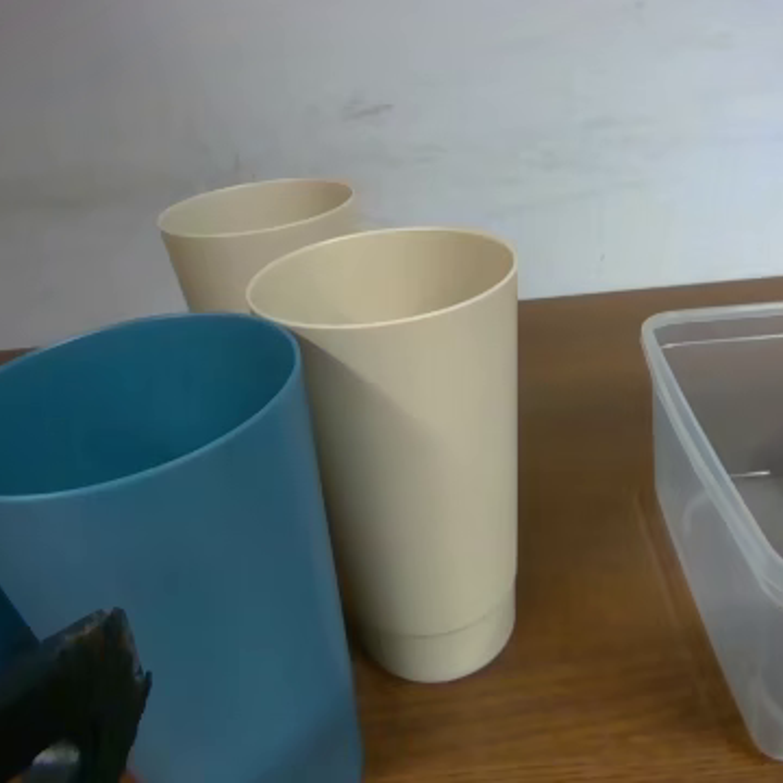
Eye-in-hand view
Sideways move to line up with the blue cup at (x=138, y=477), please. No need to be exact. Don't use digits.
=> left: eight centimetres
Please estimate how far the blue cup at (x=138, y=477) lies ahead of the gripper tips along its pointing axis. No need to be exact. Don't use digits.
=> six centimetres
